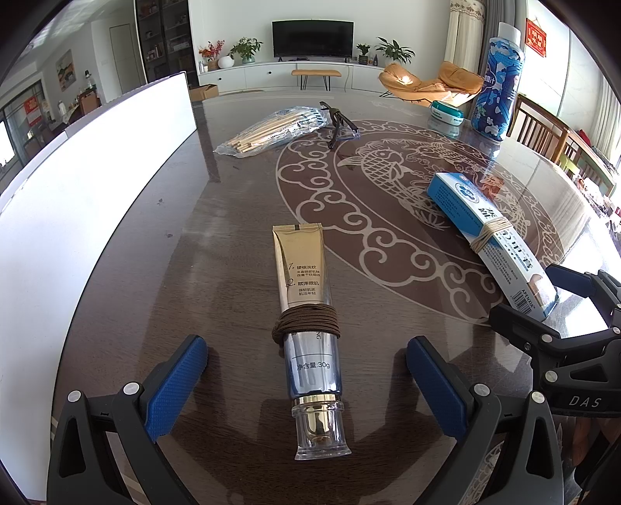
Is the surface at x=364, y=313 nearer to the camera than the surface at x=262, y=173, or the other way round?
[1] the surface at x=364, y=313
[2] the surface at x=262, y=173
1
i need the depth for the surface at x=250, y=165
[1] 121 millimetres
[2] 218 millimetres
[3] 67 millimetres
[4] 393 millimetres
2
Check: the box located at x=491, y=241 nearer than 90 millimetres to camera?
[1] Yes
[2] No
2
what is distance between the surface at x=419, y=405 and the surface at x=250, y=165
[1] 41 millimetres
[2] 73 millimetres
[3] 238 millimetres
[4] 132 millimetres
3
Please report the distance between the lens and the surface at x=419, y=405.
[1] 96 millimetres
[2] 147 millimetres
1
